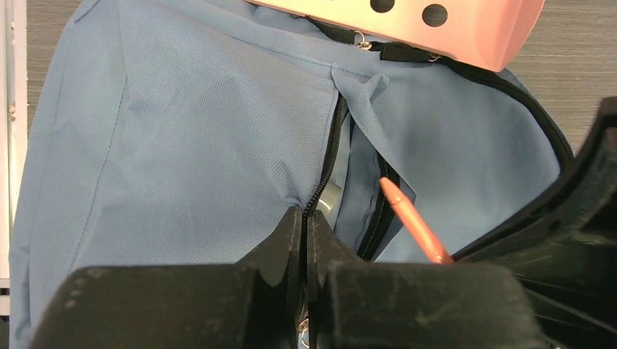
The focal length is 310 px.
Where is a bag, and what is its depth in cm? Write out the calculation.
Position in the image: (212, 110)
Endpoints: (23, 180), (512, 75)
Apparent size = sqrt((512 - 23)**2 + (180 - 75)**2) = 500 px
Actual size ~ 39.4 cm
Distance = focal length * actual size / apparent size = 310 * 39.4 / 500 = 24.4 cm
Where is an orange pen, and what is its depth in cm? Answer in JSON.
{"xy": [401, 205], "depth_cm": 18.9}
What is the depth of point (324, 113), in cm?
21.8
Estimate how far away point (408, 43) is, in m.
0.249
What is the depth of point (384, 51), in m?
0.244
